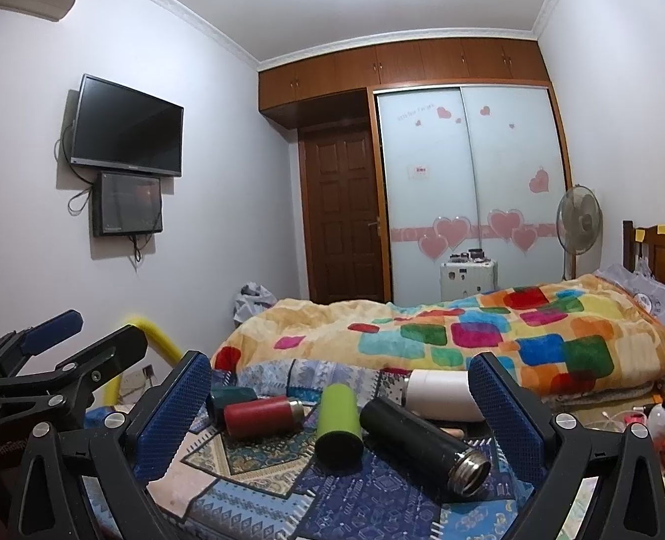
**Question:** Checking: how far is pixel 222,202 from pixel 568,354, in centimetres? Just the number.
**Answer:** 210.3

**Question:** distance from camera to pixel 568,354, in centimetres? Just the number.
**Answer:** 64.0

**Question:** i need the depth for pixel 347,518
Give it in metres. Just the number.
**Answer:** 0.253

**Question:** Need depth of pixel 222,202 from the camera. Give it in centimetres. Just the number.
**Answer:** 202.0

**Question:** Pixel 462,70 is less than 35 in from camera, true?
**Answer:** No

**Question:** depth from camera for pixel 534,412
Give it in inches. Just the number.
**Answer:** 2.6

